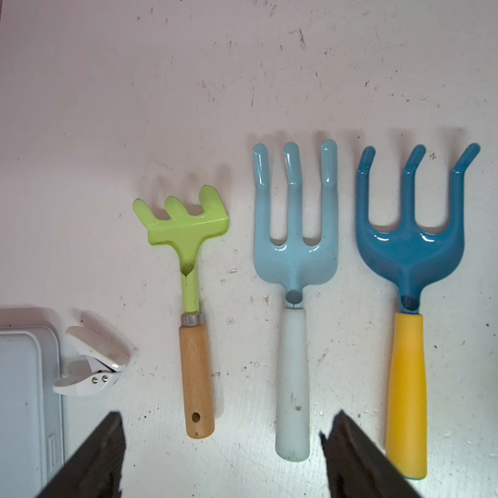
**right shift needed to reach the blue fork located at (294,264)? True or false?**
true

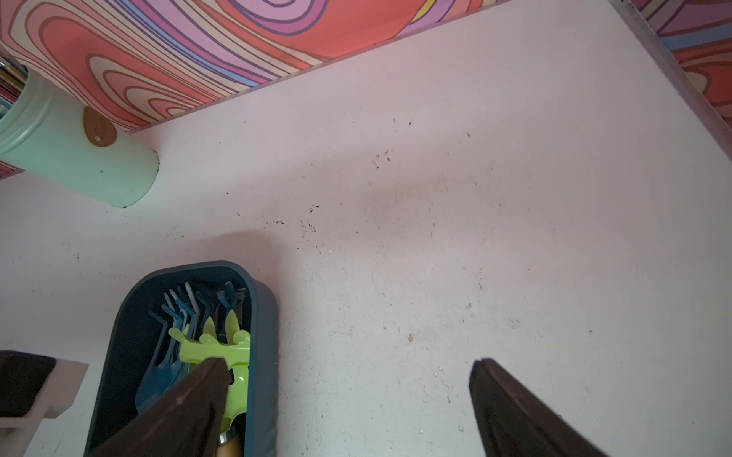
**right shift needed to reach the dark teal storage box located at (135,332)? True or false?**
false

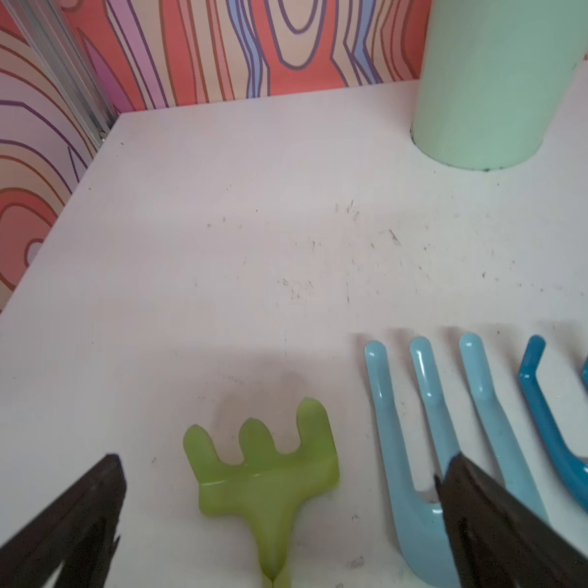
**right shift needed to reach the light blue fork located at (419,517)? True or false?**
true

